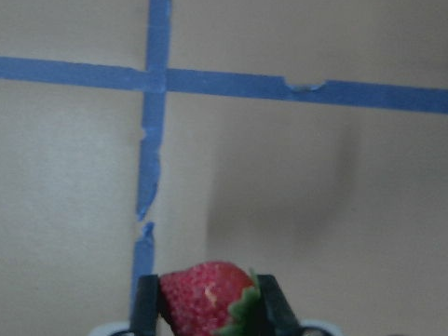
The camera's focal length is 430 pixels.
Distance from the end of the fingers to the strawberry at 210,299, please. 1.4 in.
